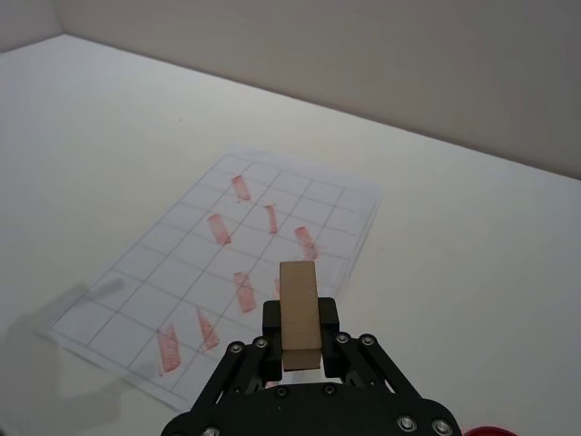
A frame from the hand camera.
Prompt: At what distance from the camera does pixel (435, 153) appear?
Response: 44.0 centimetres.

Prompt: At what distance from the camera does pixel (530, 31) appear?
Response: 35.0 centimetres.

Prompt: At what distance from the camera does pixel (517, 287) appear?
Response: 30.8 centimetres.

Prompt: At what distance from the camera does pixel (182, 234) appear?
Response: 35.2 centimetres.

Prompt: At what distance from the camera does pixel (514, 51) appear?
Response: 36.7 centimetres.

Prompt: At what distance from the camera does pixel (275, 111) appear?
Response: 51.0 centimetres.

Prompt: Check whether the distance from the camera to pixel (72, 277) exceeds 10 centimetres. Answer yes or no.
Response: Yes.

Prompt: How far is pixel (72, 277) away from pixel (182, 234)?
Response: 10.3 centimetres.

